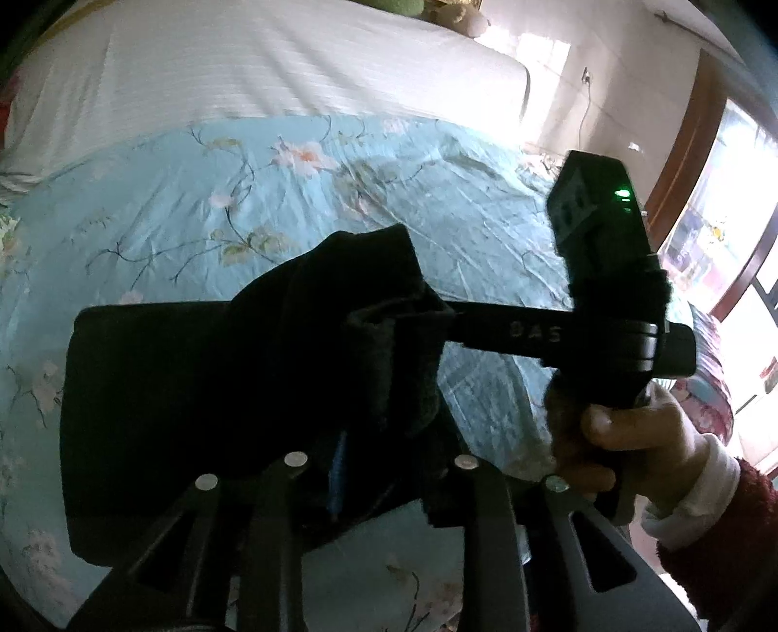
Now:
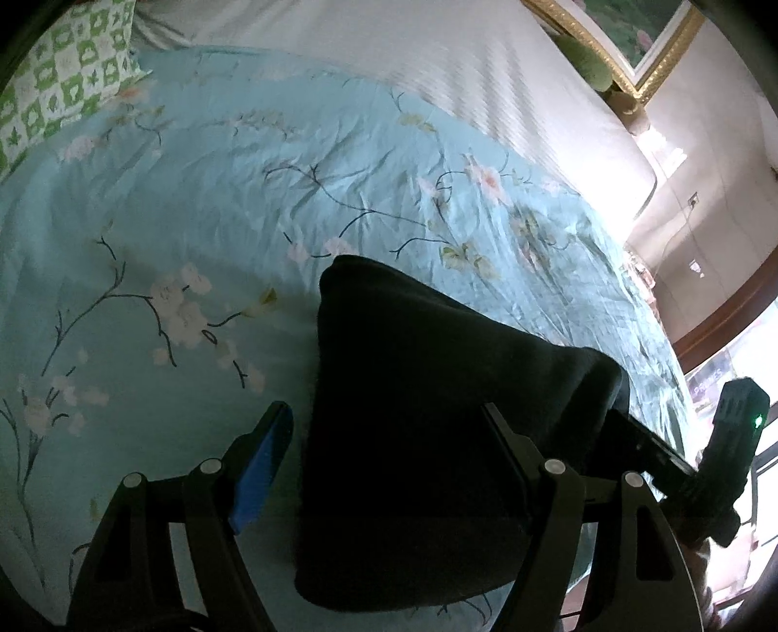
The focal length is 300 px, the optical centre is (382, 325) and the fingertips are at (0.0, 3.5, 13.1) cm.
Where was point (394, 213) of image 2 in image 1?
[179, 243]
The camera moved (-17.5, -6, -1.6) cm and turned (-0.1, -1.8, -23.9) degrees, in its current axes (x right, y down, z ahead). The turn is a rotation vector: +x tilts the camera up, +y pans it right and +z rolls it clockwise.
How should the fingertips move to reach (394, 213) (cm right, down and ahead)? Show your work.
Same point in image 1: (179, 243)
Lens distortion: too large to triangulate
Depth by eye ≈ 29.4 cm
Right of the camera ≈ 1.2 cm
Down from the camera ≈ -11.6 cm
Offset = (right, down, depth) − fingertips = (1.2, -11.6, 29.4) − (0.0, 3.5, 13.1) = (1.2, -15.1, 16.3) cm
Between the fingers? no
